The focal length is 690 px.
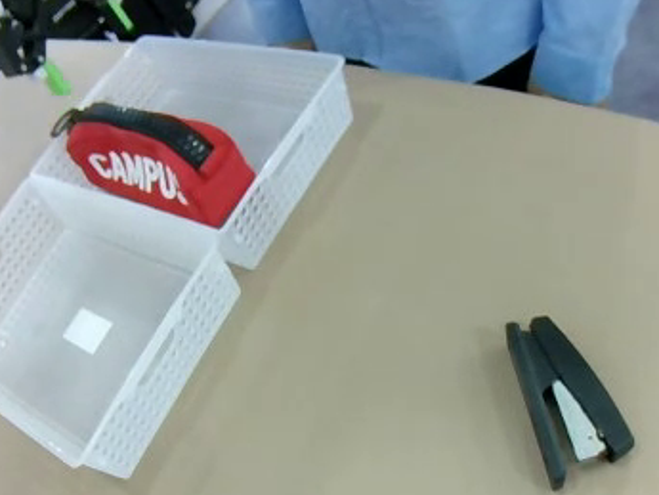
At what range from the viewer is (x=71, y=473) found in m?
0.564

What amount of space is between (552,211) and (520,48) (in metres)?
0.257

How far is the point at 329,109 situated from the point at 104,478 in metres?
0.386

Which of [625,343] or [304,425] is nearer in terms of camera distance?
[625,343]

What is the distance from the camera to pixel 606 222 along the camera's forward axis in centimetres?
53.4

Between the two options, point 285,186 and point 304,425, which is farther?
point 285,186

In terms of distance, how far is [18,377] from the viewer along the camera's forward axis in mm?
647

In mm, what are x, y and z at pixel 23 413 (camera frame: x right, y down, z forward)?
(-275, 141, 568)

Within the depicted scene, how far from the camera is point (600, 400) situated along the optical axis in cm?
43.0

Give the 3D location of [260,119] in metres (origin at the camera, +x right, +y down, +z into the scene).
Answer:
(-0.073, -0.137, 0.730)

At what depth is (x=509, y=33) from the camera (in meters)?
0.706

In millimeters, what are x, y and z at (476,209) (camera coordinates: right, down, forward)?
(124, -34, 580)

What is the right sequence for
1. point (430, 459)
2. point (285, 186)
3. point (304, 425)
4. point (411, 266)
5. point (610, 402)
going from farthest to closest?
point (285, 186)
point (411, 266)
point (304, 425)
point (430, 459)
point (610, 402)

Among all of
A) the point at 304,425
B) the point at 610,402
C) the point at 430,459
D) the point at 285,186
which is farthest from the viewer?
the point at 285,186

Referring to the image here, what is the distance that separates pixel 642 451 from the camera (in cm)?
42.5

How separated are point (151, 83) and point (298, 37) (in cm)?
19.8

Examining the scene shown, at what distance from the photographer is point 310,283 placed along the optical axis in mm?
593

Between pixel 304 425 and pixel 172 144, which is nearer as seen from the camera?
pixel 304 425

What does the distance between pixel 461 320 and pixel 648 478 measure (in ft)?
0.613

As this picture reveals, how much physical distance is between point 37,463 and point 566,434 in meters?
0.461

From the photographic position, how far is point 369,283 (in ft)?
1.883

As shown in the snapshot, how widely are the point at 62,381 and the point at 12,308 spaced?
0.133m

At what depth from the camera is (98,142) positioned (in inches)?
26.82
